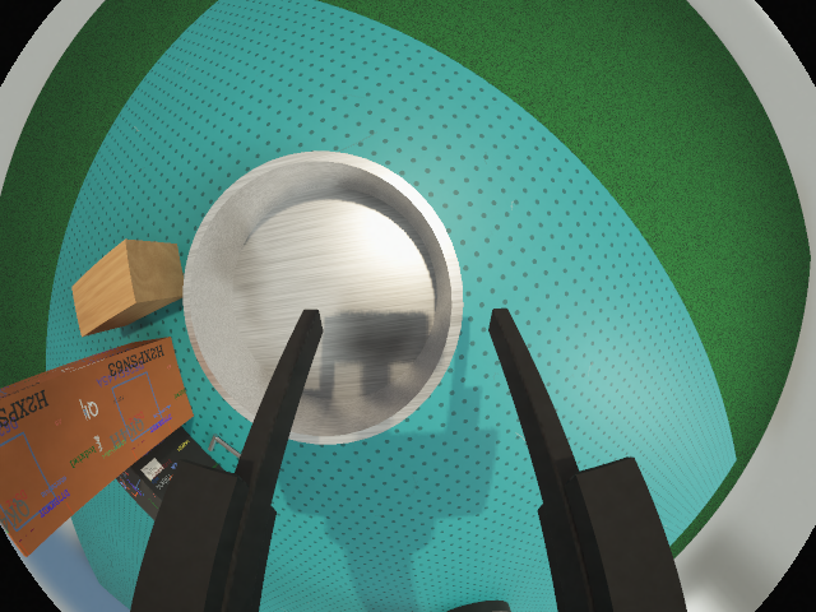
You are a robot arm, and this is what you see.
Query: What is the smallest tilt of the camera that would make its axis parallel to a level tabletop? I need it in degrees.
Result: 83°
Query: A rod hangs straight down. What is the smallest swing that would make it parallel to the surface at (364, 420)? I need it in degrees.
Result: 0°
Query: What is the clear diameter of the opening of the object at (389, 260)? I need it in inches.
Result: 5 inches
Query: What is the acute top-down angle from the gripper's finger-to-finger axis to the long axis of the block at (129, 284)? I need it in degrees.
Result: 16°
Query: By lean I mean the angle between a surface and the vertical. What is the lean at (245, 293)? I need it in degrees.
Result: 90°
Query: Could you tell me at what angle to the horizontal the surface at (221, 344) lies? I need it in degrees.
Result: 90°
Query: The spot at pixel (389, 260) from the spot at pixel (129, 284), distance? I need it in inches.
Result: 6 inches
